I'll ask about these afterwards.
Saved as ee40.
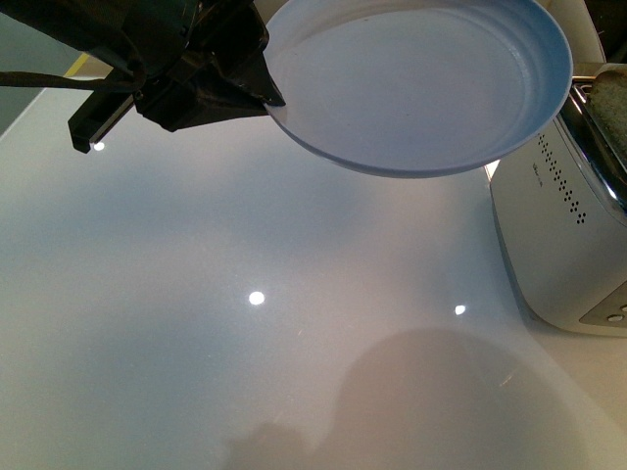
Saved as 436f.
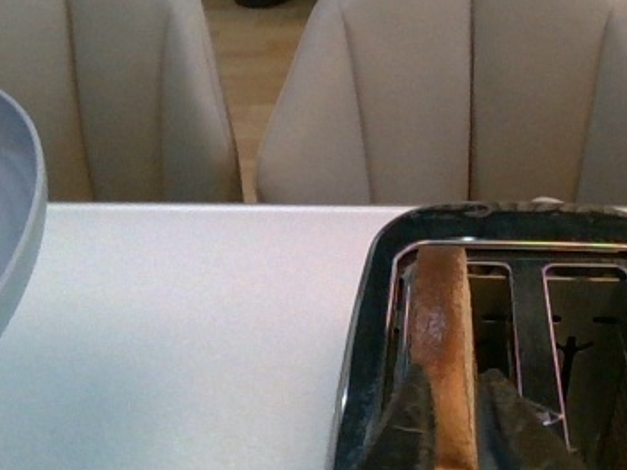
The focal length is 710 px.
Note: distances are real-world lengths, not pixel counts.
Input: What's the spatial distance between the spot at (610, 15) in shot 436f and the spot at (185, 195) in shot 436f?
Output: The distance separating the spot at (610, 15) in shot 436f and the spot at (185, 195) in shot 436f is roughly 53.1 centimeters.
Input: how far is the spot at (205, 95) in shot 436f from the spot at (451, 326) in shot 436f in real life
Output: The vector from the spot at (451, 326) in shot 436f to the spot at (205, 95) in shot 436f has a length of 63.0 centimeters.
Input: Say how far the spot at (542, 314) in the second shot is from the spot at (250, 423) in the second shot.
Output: Straight-line distance, the spot at (542, 314) in the second shot to the spot at (250, 423) in the second shot: 27.2 centimeters.
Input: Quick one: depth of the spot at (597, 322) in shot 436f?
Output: The spot at (597, 322) in shot 436f is at a depth of 32.4 centimeters.
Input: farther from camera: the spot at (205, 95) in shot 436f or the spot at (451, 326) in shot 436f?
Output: Seen from the camera, of the spot at (205, 95) in shot 436f and the spot at (451, 326) in shot 436f the further one is the spot at (205, 95) in shot 436f.
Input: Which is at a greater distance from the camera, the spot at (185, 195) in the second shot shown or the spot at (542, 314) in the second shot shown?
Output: For the spot at (185, 195) in the second shot shown versus the spot at (542, 314) in the second shot shown, the deeper object is the spot at (185, 195) in the second shot shown.
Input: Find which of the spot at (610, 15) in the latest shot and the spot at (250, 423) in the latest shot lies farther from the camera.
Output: Looking at the spot at (610, 15) in the latest shot and the spot at (250, 423) in the latest shot, the one further back is the spot at (610, 15) in the latest shot.
